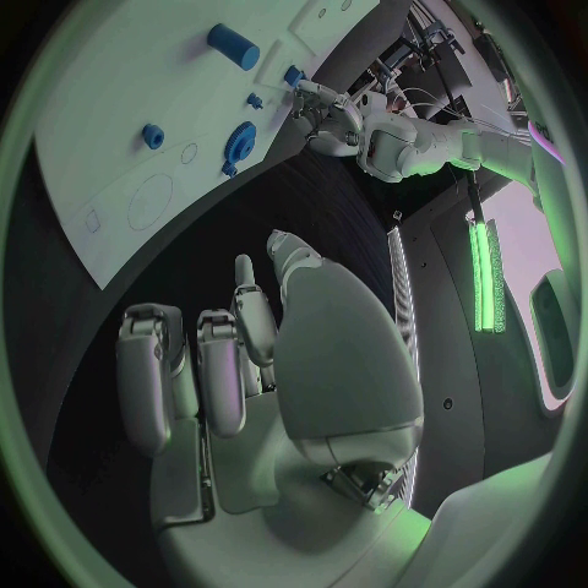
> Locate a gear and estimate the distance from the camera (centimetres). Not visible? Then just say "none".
(x=240, y=143), 19.7 cm
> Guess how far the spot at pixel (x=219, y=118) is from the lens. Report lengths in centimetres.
14.1 cm
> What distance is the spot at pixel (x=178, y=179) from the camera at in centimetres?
15.1 cm
